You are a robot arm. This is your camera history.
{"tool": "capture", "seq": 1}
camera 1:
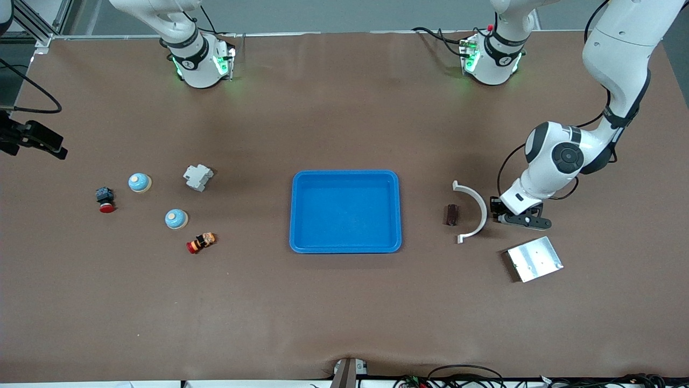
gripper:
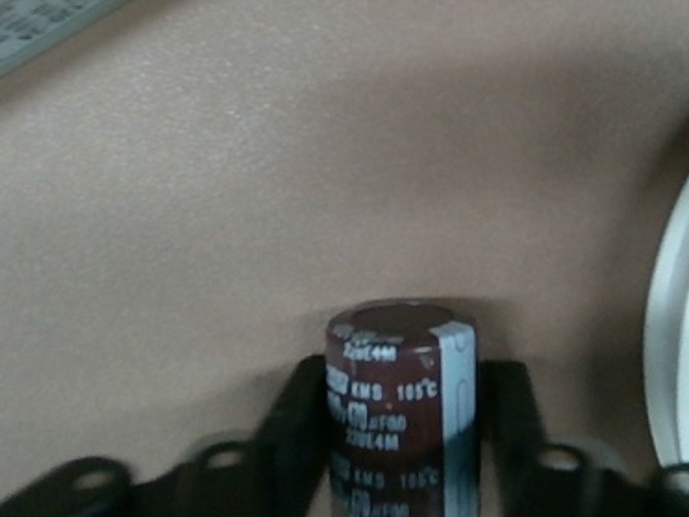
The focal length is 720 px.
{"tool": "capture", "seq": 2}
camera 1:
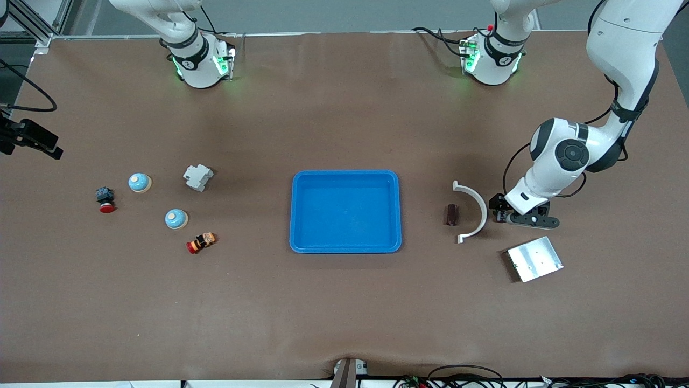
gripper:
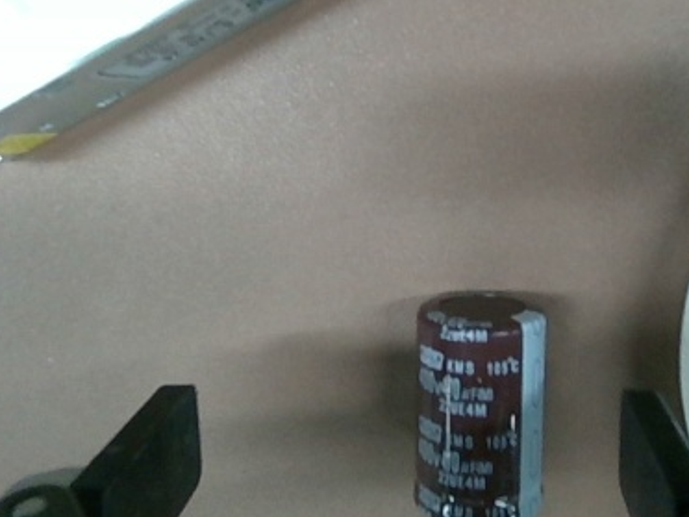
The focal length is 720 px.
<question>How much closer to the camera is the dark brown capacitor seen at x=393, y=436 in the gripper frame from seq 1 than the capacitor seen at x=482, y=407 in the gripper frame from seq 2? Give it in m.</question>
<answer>0.024 m</answer>
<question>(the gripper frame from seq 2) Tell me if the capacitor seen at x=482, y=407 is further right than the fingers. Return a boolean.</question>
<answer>True</answer>
